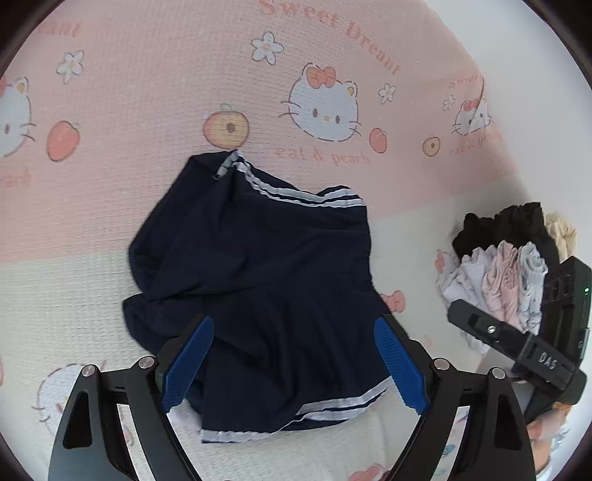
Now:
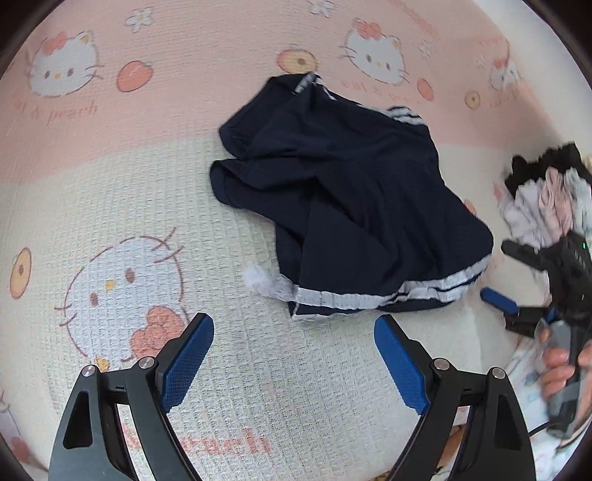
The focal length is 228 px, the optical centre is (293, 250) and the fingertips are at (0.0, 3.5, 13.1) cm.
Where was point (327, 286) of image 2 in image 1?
[223, 426]
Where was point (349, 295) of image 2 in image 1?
[242, 433]
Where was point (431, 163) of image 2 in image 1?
[356, 263]
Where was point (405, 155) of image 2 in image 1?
[324, 265]
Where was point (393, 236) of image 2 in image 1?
[291, 371]
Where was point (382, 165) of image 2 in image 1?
[294, 284]
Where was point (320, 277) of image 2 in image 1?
[218, 418]
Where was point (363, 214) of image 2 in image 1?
[263, 350]
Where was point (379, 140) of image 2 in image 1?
[298, 246]
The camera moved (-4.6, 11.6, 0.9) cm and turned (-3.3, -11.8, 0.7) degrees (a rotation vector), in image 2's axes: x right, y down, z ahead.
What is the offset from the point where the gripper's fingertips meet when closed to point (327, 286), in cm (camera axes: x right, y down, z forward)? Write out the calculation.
Match in image 1: (223, 426)
Lens distortion: too large to triangulate
Depth by eye ≈ 14.4 cm
Right of the camera = (x − centre x) × depth / focal length = (327 − 293) × 14.4 / 228 = 2.1 cm
Down from the camera = (y − centre y) × depth / focal length = (286 − 250) × 14.4 / 228 = 2.3 cm
From the fingertips = (right, down, depth) − fingertips = (2.1, 2.3, 14.4) − (0.0, 3.5, 13.1) = (2.1, -1.2, 1.3) cm
Is that point where the fingertips would close? no
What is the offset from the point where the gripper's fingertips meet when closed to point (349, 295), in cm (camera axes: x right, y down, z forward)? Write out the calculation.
Match in image 1: (242, 433)
Lens distortion: too large to triangulate
Depth by eye ≈ 14.5 cm
Right of the camera ≈ 3.7 cm
Down from the camera ≈ 3.0 cm
From the fingertips = (right, down, depth) − fingertips = (3.7, 3.0, 14.5) − (0.0, 3.5, 13.1) = (3.7, -0.5, 1.4) cm
Is that point where the fingertips would close? maybe
